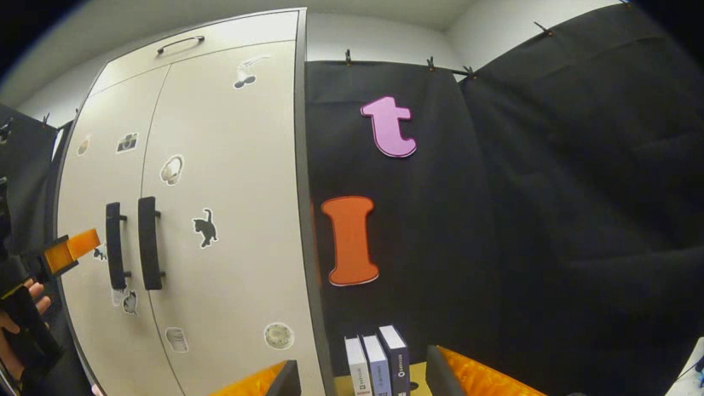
closest to cam between the point at x=345, y=37 and the cabinet at x=216, y=209?
A: the cabinet at x=216, y=209
B: the point at x=345, y=37
Answer:
A
Find the depth of the point at x=549, y=297.
A: 27.0 inches
B: 72.9 inches
C: 44.4 inches
Answer:
A
Say how far the point at x=156, y=382 is from the cabinet at x=216, y=209.
A: 47.7 inches
B: 13.6 inches
C: 25.5 inches
Answer:
B
How far away does the point at x=353, y=255 sit from the point where this was shot?
A: 33.1 inches
B: 12.5 inches
C: 20.4 inches
D: 7.7 inches
Answer:
A
Which is the far one, the point at x=156, y=382 or the point at x=533, y=205?
A: the point at x=156, y=382
B: the point at x=533, y=205
Answer:
B
The point at x=353, y=255 is how far from the point at x=239, y=354?
A: 11.8 inches
B: 42.9 inches
C: 22.5 inches
D: 6.2 inches
Answer:
C
How far does the camera sit from the point at x=194, y=221?
A: 12.8 inches
B: 6.0 inches
C: 2.8 inches
Answer:
A
Compute the norm of the vector from the point at x=194, y=221 to the point at x=549, y=297.
A: 24.2 inches
B: 39.8 inches
C: 14.7 inches
Answer:
B
